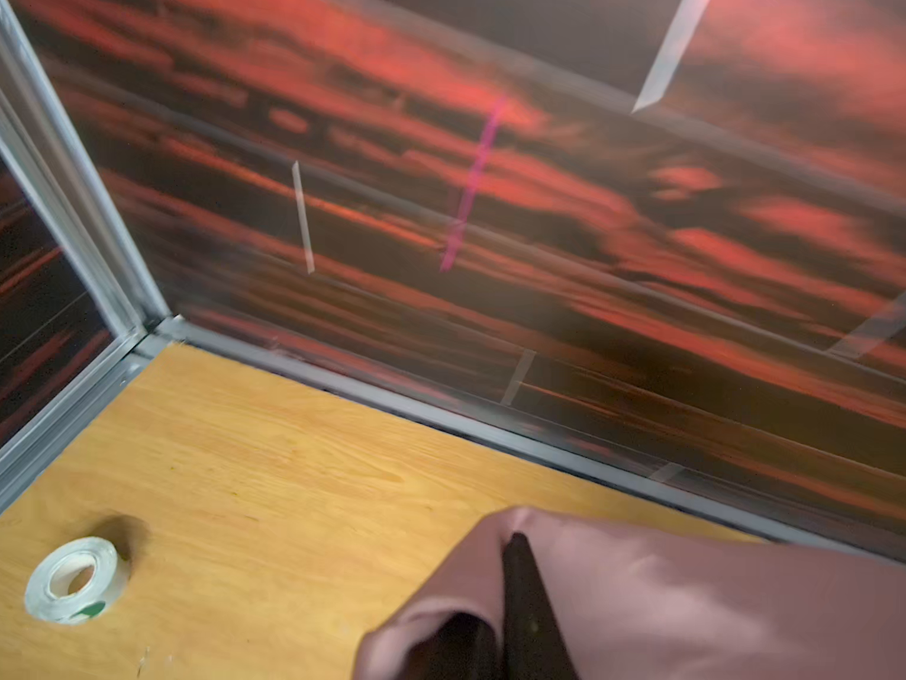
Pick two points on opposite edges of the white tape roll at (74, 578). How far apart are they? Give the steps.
Physical size ≈ 6.0 cm
Edges: (52, 552), (97, 616)
Size in the image = √((97 − 52)² + (616 − 552)²) = 78 px
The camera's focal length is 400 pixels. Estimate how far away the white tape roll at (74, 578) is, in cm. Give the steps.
Depth = focal length × physical size / size in the image = 400 × 6.0 / 78 = 30.8 cm
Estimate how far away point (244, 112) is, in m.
0.294
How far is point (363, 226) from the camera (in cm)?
34.0
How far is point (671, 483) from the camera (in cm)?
52.4
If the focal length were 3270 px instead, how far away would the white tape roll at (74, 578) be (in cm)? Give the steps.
Depth = focal length × physical size / size in the image = 3270 × 6.0 / 78 = 251.5 cm
